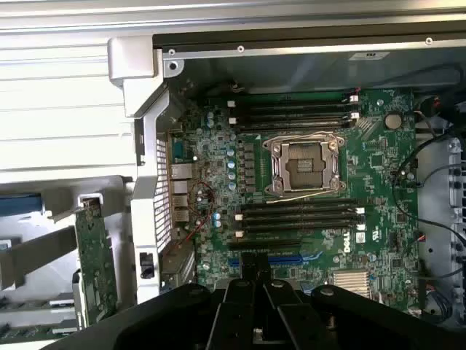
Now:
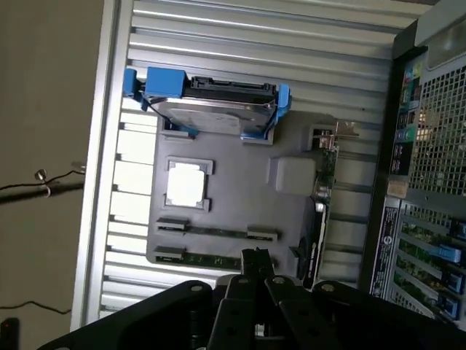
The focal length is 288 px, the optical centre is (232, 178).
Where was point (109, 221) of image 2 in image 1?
out of view
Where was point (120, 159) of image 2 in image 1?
out of view
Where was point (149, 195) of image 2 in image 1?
out of view
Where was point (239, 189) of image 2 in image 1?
hidden
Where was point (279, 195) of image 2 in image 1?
hidden
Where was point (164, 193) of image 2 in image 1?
out of view
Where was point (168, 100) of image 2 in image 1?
out of view
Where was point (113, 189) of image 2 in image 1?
out of view
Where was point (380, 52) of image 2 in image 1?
hidden
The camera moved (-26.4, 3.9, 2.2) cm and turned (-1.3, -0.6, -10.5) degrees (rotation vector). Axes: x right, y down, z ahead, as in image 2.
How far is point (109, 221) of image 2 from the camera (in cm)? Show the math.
In image 1: out of view, so can't triangulate
Estimated depth ≈ 37.0 cm
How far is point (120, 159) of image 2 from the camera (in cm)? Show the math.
In image 1: out of view, so can't triangulate
Estimated depth ≈ 36.8 cm
